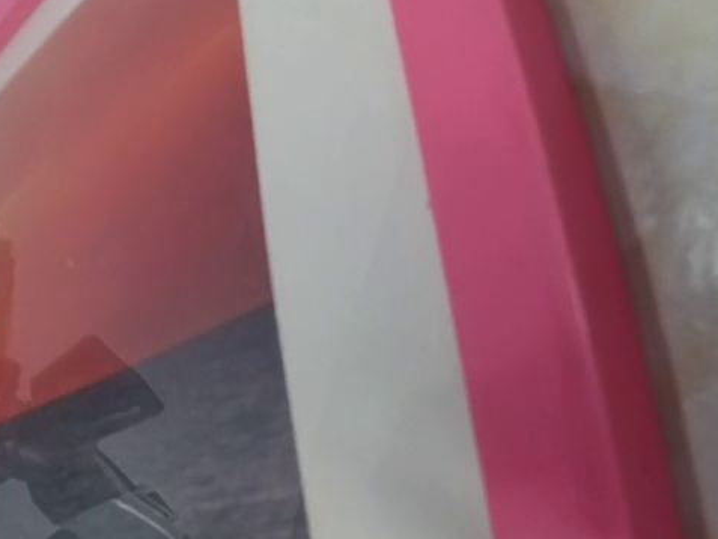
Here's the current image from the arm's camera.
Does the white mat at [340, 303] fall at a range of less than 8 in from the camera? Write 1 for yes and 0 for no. 1
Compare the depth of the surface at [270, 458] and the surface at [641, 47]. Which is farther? The surface at [270, 458], it's more distant.
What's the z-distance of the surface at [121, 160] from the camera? It's 8.2 in away.
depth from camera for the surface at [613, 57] Close to 4.7 in.
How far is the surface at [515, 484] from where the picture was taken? Looks like 4.1 in.
